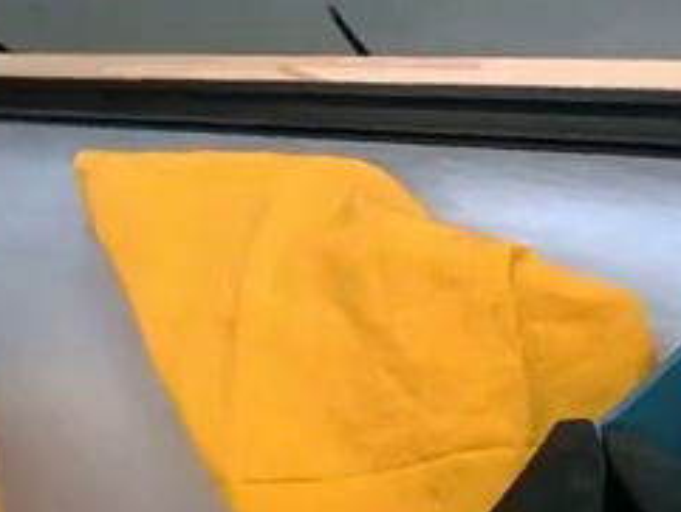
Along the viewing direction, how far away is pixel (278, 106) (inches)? 17.8 in
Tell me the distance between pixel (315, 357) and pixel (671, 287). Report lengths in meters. 0.135 m
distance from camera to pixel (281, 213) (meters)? 0.399 m
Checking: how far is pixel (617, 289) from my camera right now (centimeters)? 31.2 cm
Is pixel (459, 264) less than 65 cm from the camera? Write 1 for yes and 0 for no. 1
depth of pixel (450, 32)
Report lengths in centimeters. 154.8 cm
